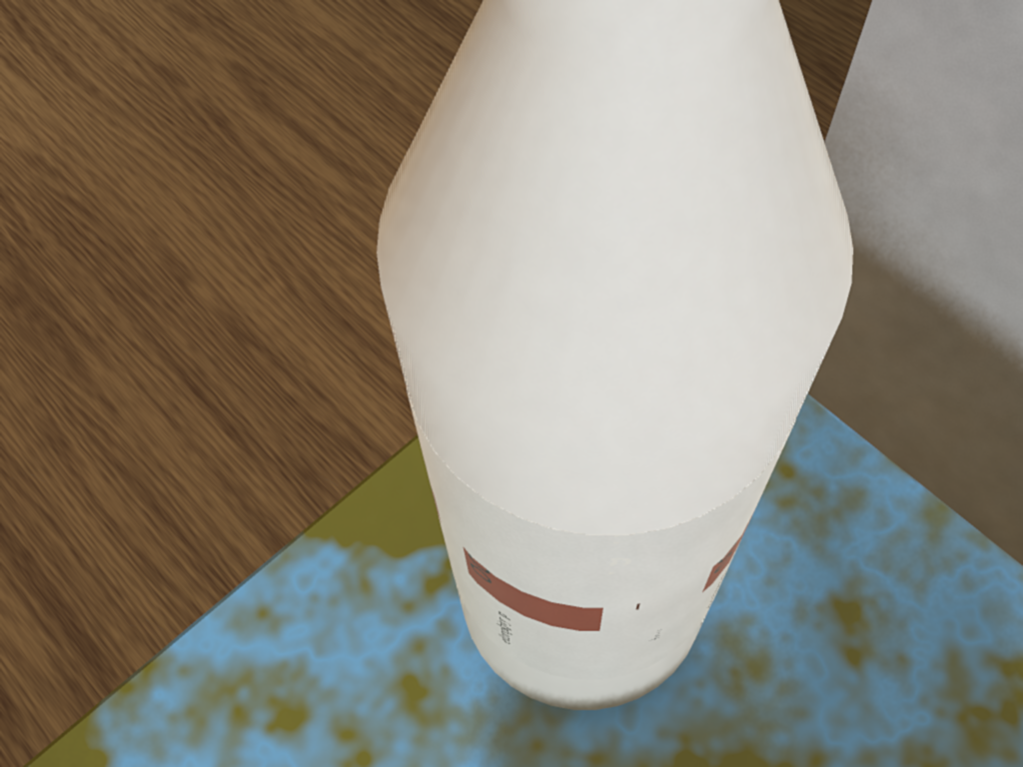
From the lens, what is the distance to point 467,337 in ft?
0.50

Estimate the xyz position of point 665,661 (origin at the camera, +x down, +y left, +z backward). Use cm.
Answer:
(7.6, -4.2, -29.2)

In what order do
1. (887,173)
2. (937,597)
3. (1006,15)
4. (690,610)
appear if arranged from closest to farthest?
(690,610)
(937,597)
(1006,15)
(887,173)

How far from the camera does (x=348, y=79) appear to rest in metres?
1.52

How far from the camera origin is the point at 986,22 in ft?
1.31

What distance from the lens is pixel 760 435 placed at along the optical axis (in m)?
0.17

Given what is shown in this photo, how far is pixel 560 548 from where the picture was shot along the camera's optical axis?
195mm

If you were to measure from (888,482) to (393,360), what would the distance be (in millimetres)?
991

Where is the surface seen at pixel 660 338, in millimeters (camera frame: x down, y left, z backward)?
(-6, -20, -143)

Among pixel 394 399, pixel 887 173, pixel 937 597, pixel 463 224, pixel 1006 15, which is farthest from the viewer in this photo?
pixel 394 399

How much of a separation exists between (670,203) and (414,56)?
1485mm

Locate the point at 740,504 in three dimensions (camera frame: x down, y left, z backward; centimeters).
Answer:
(2.2, -4.2, -19.8)

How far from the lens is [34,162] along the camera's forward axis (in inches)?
57.76

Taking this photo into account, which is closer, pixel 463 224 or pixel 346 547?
pixel 463 224

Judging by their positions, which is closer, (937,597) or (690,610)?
(690,610)

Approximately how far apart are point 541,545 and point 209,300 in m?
1.23

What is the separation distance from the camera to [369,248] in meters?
1.38

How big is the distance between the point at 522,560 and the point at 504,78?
0.352ft

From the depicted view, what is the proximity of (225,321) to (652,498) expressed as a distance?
1227 millimetres

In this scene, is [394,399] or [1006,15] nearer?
[1006,15]

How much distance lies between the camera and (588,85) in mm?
121

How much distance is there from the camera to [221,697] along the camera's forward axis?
32.4 centimetres

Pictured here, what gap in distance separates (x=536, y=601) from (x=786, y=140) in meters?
0.12
